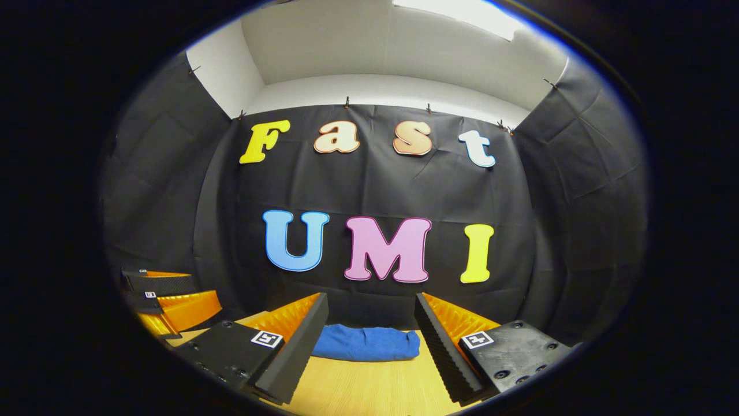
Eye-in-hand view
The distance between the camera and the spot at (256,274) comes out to 75 cm.
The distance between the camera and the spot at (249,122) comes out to 88 cm.
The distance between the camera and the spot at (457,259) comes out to 76 cm.
